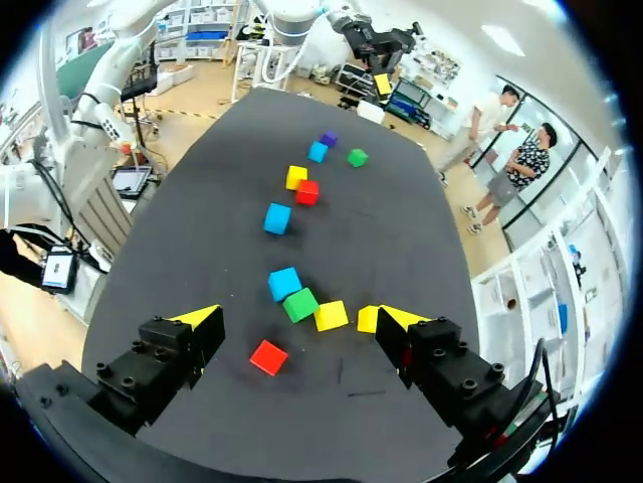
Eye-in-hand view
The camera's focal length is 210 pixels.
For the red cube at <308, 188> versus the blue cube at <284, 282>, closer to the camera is the blue cube.
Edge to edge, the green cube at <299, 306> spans 35 millimetres.
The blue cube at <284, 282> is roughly 36 millimetres across.
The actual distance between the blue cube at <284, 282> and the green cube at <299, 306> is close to 34 millimetres.
